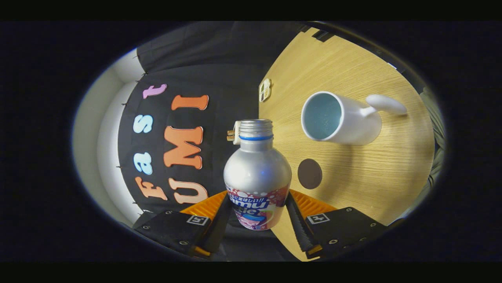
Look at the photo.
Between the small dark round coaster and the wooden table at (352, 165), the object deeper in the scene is the small dark round coaster.
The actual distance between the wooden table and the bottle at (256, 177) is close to 141 millimeters.
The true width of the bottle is 60 millimeters.
